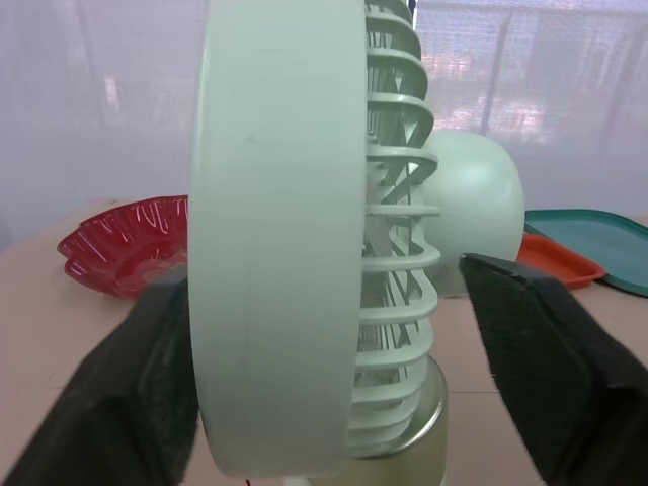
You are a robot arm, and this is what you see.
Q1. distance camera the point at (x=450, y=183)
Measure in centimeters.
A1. Roughly 10.7 cm.

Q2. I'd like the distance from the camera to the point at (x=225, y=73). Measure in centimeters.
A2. Looks like 6.0 cm.

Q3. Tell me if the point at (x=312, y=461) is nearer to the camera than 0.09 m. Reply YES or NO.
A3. YES

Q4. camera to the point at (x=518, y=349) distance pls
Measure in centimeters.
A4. Estimated at 7.4 cm.

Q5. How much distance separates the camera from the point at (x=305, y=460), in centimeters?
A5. About 7.2 cm.

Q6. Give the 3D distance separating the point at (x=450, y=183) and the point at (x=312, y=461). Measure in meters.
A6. Estimated: 0.075 m.

